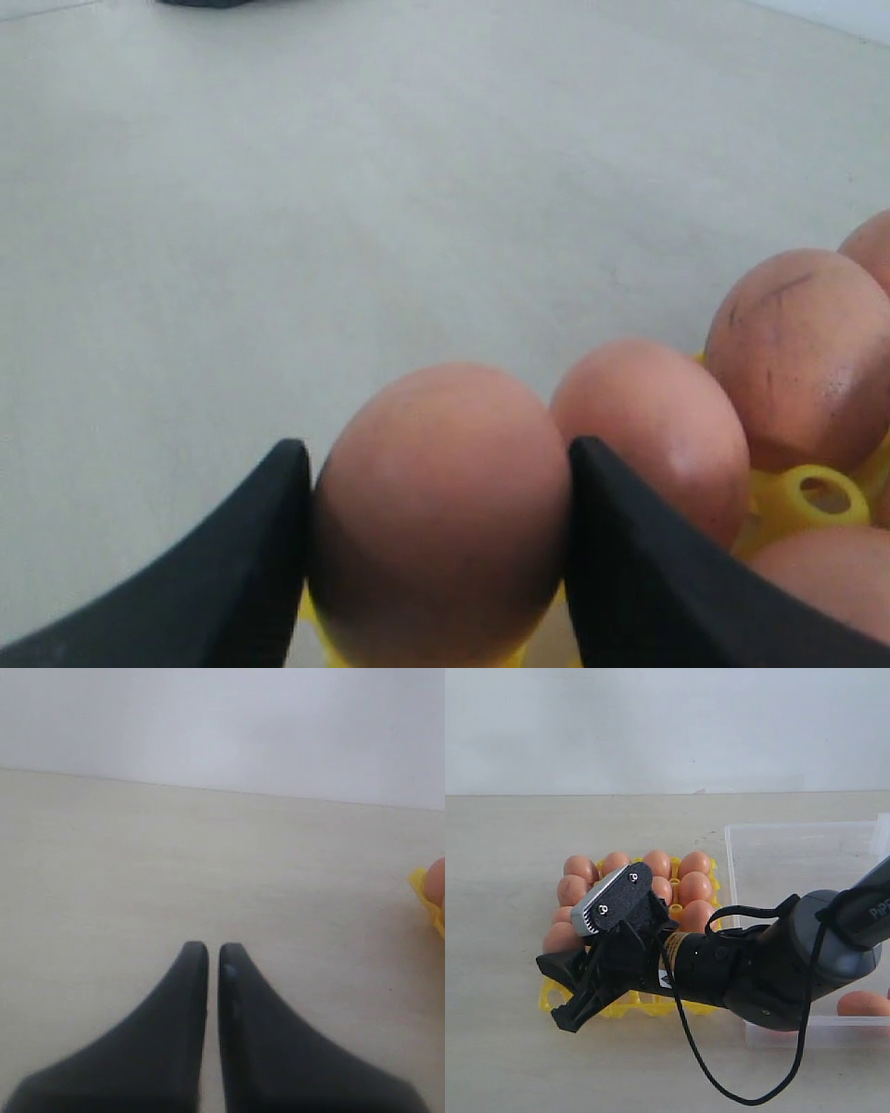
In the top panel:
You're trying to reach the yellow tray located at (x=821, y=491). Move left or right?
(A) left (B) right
B
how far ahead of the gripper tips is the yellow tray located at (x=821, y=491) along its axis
0.7 in
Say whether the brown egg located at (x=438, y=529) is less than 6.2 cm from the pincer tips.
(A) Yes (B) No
A
